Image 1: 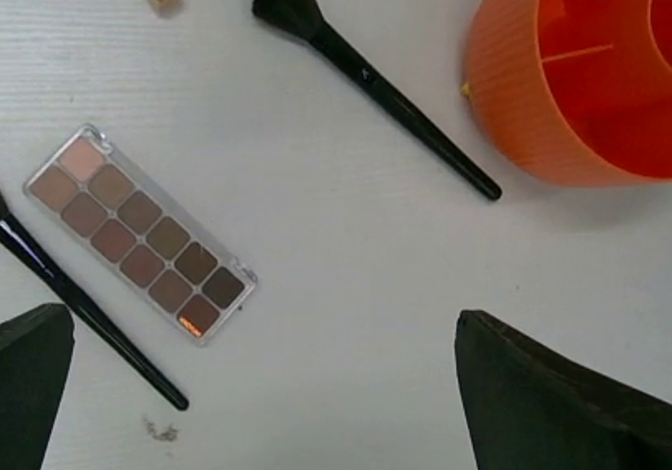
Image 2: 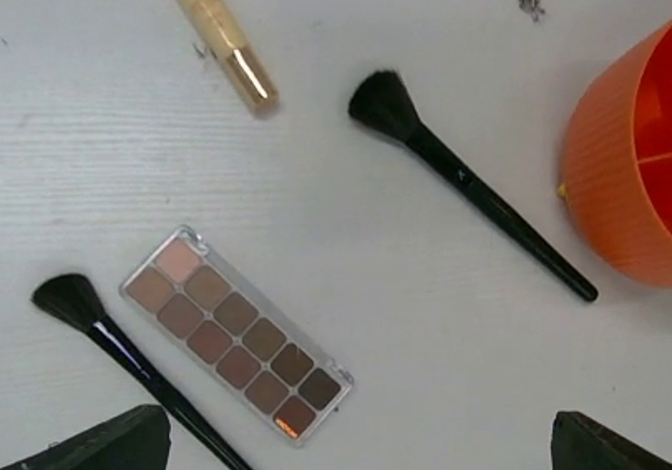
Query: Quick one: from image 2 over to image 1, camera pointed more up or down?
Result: down
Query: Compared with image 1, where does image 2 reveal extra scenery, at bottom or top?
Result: top
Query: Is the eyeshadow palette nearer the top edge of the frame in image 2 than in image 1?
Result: no
